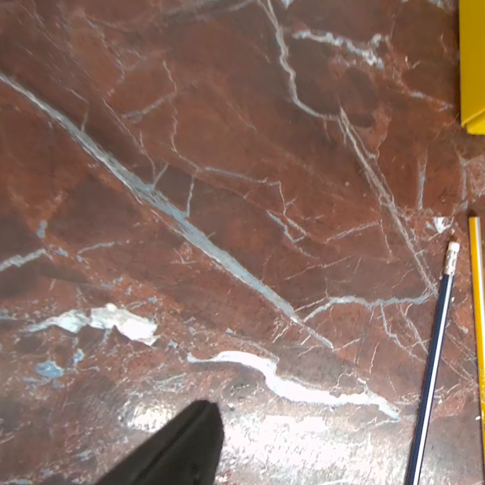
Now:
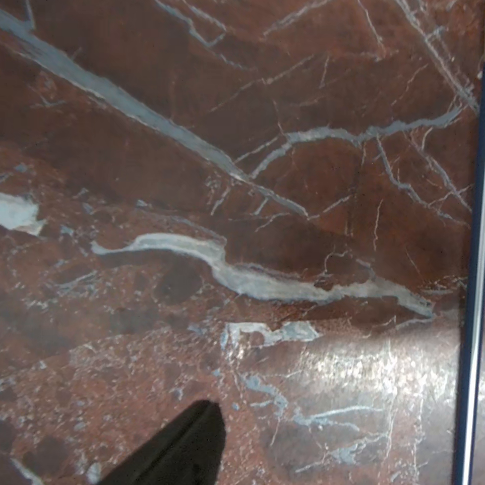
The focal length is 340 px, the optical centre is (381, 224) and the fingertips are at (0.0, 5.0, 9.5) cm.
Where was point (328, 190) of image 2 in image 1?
[348, 333]
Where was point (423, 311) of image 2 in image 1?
[393, 415]
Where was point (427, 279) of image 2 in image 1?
[398, 394]
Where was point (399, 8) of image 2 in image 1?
[403, 237]
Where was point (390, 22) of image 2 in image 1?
[397, 243]
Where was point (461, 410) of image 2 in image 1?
[408, 484]
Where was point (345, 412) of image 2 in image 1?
[334, 484]
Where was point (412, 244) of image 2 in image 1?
[392, 371]
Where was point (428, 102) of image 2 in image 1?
[412, 289]
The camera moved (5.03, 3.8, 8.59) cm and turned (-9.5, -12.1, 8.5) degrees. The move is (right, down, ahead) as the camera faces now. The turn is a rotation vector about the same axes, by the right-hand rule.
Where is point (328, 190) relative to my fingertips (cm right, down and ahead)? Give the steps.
Same point in image 1: (348, 333)
Lens distortion: small
Without the rotation = (348, 333) rotated by (9.5, 12.1, -8.5) degrees = (432, 272)
Parallax in x = 432 − 328 = 104 px
Pixels from centre = 432 − 381 = 51 px
Depth = (focal length × move right − pixels from centre × move ahead) / parallax = (340 × 5.03 − 51 × 8.59) / 104 = (1710.2 − 438.09) / 104 = 1272.11 / 104 = 12.2 cm
Right of the camera = (x − centre x) × depth / focal length = (328 − 381) × 12.2 / 340 = -1.9 cm
Down from the camera = (y − centre y) × depth / focal length = (190 − 224) × 12.2 / 340 = -1.2 cm
From the fingertips = (right, down, depth) − fingertips = (-1.9, -1.2, 12.2) − (0.0, 5.0, 9.5) = (-1.9, -6.2, 2.7) cm
Between the fingers? no
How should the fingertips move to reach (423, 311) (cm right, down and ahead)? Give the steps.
Same point in image 1: (393, 415)
Lens distortion: small
Without the rotation = (393, 415) rotated by (9.5, 12.1, -8.5) degrees = (486, 343)
Parallax in x = 486 − 423 = 63 px
Pixels from centre = 486 − 381 = 105 px
Depth = (focal length × move right − pixels from centre × move ahead) / parallax = (340 × 5.03 − 105 × 8.59) / 63 = (1710.2 − 901.95) / 63 = 808.25 / 63 = 12.8 cm
Right of the camera ≈ 1.6 cm
Down from the camera ≈ 3.1 cm
From the fingertips = (right, down, depth) − fingertips = (1.6, 3.1, 12.8) − (0.0, 5.0, 9.5) = (1.6, -1.9, 3.3) cm
Between the fingers? no
